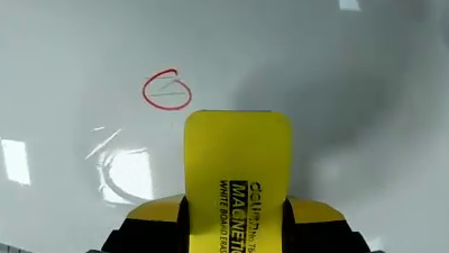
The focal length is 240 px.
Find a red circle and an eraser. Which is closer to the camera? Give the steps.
Red circle: pixel (167, 92), depth ≈ 17.0 cm
Eraser: pixel (237, 197), depth ≈ 9.2 cm
Depths: 9.2 < 17.0
Answer: eraser
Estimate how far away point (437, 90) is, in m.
0.170
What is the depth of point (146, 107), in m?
0.170
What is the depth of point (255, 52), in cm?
17.1
